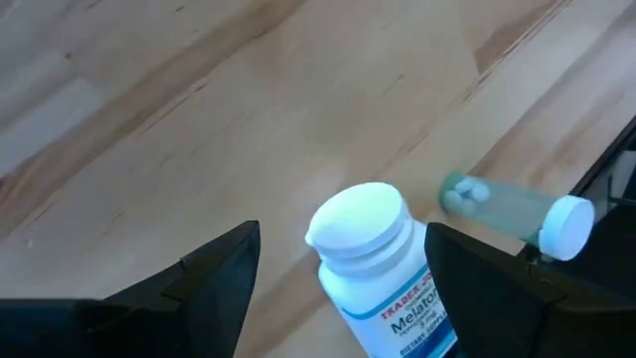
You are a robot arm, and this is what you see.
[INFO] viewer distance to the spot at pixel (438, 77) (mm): 163
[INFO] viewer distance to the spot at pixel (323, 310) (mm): 165
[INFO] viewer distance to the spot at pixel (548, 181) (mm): 234
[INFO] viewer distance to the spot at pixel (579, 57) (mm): 216
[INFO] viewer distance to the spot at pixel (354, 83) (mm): 141
